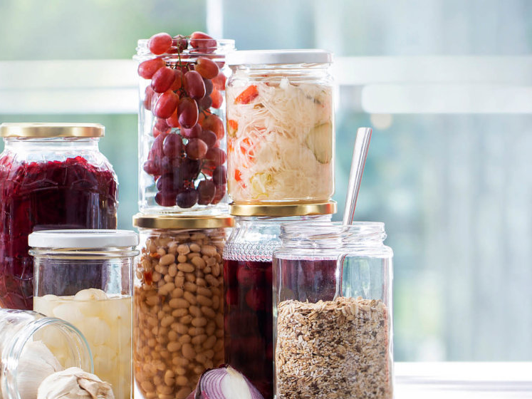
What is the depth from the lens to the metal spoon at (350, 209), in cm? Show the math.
Edges: (366, 127), (334, 298)
Actual size across the view ≈ 13.5 cm
Size in pixels = sqrt((366 - 334)^2 + (298 - 127)^2) = 174 px
Focal length ≈ 1870 px
Distance = focal length * actual size / size in pixels = 1870 * 13.5 / 174 = 145.1 cm
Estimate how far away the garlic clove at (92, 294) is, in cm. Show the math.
Edges: (73, 296), (106, 295)
Actual size across the view ≈ 2.6 cm
Size in pixels = sqrt((106 - 73)^2 + (296 - 295)^2) = 33 px
Distance = focal length * actual size / size in pixels = 1870 * 2.6 / 33 = 147.3 cm
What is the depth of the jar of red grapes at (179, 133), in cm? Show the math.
Edges: (184, 36), (184, 212)
Actual size across the view ≈ 14.2 cm
Size in pixels = 212 - 36 = 176 px
Distance = focal length * actual size / size in pixels = 1870 * 14.2 / 176 = 150.9 cm
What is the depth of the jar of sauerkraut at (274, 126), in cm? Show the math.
Edges: (280, 50), (280, 202)
Actual size across the view ≈ 11.9 cm
Size in pixels = 202 - 50 = 152 px
Distance = focal length * actual size / size in pixels = 1870 * 11.9 / 152 = 146.4 cm
